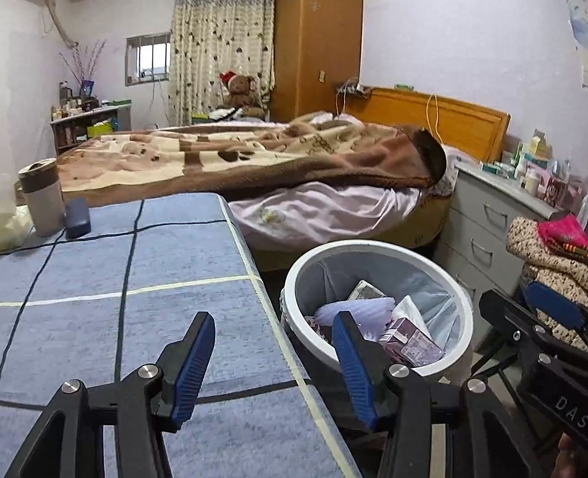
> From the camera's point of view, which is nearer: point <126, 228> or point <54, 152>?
Point <126, 228>
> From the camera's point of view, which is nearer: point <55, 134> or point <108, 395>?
Point <108, 395>
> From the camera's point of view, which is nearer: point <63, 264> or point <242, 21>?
Point <63, 264>
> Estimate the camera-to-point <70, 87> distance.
About 5.5 ft
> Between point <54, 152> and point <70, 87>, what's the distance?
About 2.3 ft
